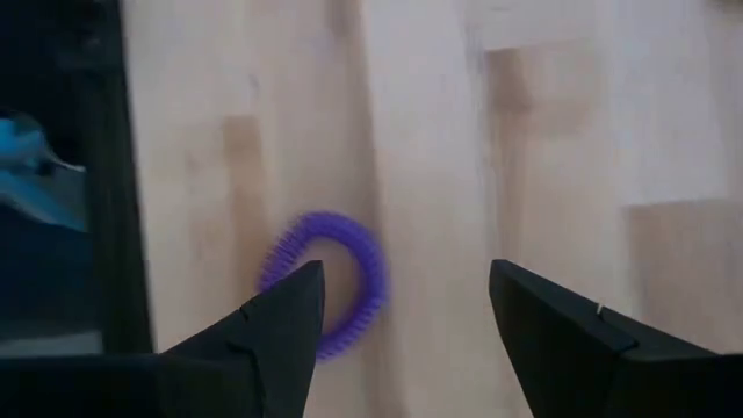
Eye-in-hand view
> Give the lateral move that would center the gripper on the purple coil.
left: 0.029 meters
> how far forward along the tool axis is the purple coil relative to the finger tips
0.032 meters
